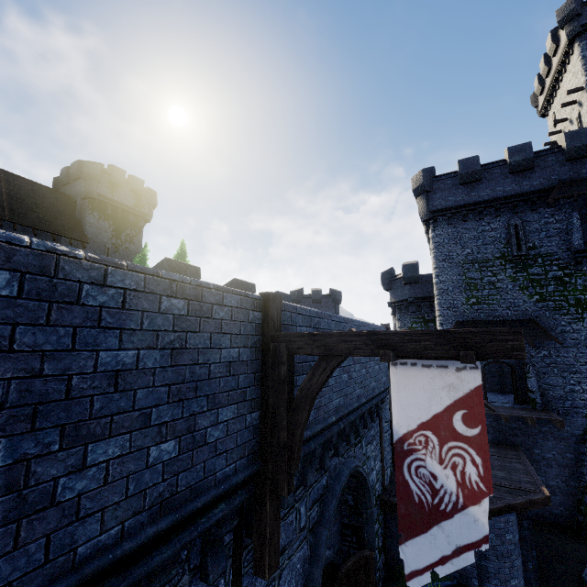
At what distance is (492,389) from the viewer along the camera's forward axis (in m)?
24.2

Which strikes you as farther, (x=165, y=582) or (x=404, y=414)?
(x=404, y=414)

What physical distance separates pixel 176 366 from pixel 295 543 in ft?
17.7

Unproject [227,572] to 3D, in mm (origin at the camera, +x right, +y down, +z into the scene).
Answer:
(-971, 4078, 4285)

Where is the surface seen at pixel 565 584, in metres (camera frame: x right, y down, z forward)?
(11.65, 12.47, 12.57)

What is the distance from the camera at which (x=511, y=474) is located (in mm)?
14227

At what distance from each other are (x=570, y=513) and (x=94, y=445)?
2527 centimetres

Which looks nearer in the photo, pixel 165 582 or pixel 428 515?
pixel 165 582

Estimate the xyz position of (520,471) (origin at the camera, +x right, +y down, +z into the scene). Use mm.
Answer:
(11245, 8837, 14539)

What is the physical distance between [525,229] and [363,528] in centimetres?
2065

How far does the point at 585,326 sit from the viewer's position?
17.7m

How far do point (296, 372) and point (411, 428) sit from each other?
2.33 metres

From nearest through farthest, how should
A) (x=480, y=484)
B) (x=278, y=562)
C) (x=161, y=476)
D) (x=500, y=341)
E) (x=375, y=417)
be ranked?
(x=161, y=476) < (x=500, y=341) < (x=480, y=484) < (x=278, y=562) < (x=375, y=417)

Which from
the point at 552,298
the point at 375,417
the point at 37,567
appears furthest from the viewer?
the point at 552,298

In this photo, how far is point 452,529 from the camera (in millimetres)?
3545

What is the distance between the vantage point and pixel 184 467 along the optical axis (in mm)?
3199

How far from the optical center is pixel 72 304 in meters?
2.38

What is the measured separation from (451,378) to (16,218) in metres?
32.8

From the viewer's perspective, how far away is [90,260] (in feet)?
8.29

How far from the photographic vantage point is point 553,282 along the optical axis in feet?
61.6

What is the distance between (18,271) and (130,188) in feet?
119

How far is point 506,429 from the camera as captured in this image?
18.7m

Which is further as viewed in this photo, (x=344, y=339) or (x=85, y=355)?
(x=344, y=339)
